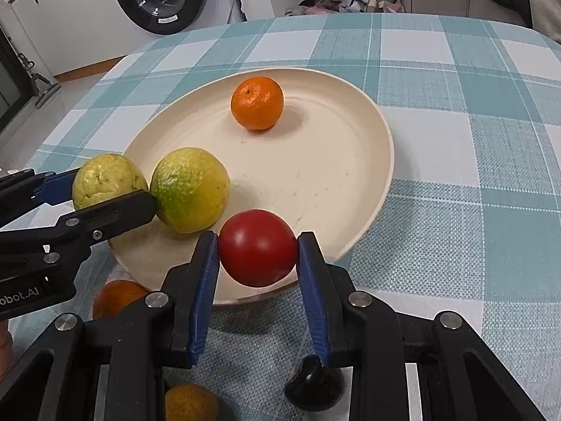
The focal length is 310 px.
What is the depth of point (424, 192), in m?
0.167
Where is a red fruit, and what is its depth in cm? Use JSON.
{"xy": [257, 246], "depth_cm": 10.9}
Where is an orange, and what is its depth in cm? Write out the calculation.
Pixel: (257, 101)
Edge pixels: (257, 76), (257, 130)
Apparent span = 130 - 76 = 54 px
Physical span ≈ 4.0 cm
Depth = focal length · physical span / apparent span = 310 · 4.0 / 54 = 23.0 cm
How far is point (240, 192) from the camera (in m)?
0.203
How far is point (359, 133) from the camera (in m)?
0.199
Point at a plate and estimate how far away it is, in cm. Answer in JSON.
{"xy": [321, 169], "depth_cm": 19.6}
